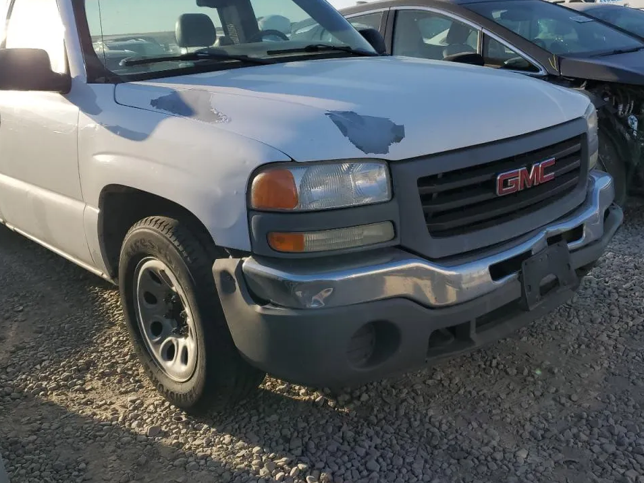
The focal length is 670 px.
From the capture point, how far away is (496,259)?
243 cm

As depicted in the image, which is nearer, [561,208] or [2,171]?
[561,208]

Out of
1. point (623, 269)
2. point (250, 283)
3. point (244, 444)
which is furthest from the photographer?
point (623, 269)

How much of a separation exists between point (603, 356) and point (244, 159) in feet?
6.78

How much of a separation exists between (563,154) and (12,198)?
2.95 metres

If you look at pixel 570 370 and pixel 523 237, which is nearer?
pixel 523 237

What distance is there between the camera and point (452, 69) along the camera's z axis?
306 cm

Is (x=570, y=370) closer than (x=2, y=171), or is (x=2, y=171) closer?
(x=570, y=370)

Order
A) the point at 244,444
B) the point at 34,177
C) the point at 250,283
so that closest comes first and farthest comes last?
the point at 250,283 → the point at 244,444 → the point at 34,177

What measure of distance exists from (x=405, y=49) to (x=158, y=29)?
9.73ft

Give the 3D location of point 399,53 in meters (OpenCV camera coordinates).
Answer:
(0.66, -1.62, 5.78)

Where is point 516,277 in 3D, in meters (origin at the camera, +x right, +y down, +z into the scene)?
(0.71, 0.13, 2.49)

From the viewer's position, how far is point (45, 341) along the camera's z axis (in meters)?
3.66

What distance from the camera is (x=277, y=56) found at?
11.1ft

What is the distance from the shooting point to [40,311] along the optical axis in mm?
4037

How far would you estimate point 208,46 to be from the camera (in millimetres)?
3339

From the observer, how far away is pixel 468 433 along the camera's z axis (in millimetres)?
2726

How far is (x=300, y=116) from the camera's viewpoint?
2.31m

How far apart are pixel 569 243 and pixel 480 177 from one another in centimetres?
60

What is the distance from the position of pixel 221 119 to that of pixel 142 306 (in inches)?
40.3

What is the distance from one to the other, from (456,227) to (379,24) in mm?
4044

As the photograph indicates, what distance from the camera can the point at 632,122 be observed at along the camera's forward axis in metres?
4.88

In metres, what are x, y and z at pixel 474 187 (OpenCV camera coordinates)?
(0.55, -0.20, 2.47)
